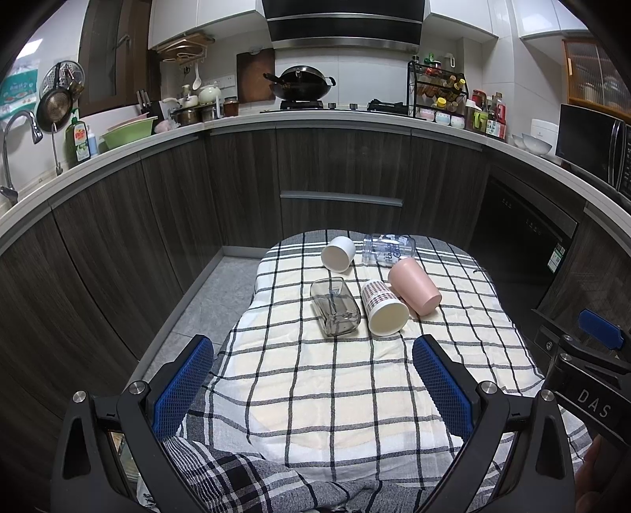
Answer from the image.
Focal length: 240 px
Prompt: How wide is the white cup seen at (338, 253) from the gripper's point of view in inches? Return JSON.
Response: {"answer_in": 3}

Prompt: The white cup seen at (338, 253) and the spice rack seen at (438, 95): distance in inches? Return JSON.
Response: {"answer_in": 51}

Prompt: The pink cup seen at (414, 286) is how far from the checked paper cup seen at (385, 308) in inches? Return JSON.
Response: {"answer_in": 4}

Prompt: Distance from the wok seen at (300, 85) to the checked cloth seen at (335, 395) in inches? Return JSON.
Response: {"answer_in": 49}

